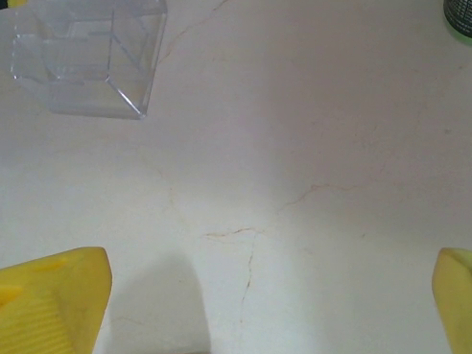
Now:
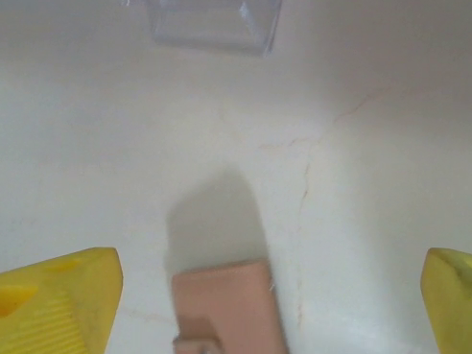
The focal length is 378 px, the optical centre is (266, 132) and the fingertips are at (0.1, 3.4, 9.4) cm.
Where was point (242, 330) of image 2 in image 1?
out of view
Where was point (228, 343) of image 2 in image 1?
out of view
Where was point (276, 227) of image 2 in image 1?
[219, 320]
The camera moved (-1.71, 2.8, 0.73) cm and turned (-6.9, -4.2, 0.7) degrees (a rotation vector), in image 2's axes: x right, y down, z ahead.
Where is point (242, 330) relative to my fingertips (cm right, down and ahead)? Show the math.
Same point in image 1: out of view, so can't triangulate
Estimated depth ≈ 23.0 cm
Right of the camera ≈ -1.5 cm
Down from the camera ≈ 12.2 cm
From the fingertips = (right, down, depth) - fingertips = (-1.5, 12.2, 23.0) - (0.1, 3.4, 9.4) = (-1.6, 8.8, 13.6) cm
If I closed now, would that point be between the fingertips? no
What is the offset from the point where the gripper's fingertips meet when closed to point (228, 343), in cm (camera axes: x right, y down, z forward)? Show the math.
Same point in image 1: out of view, so can't triangulate
Estimated depth ≈ 23.3 cm
Right of the camera ≈ -2.4 cm
Down from the camera ≈ 13.2 cm
From the fingertips = (right, down, depth) - fingertips = (-2.4, 13.2, 23.3) - (0.1, 3.4, 9.4) = (-2.5, 9.8, 13.9) cm
If I closed now, would that point be between the fingertips? no
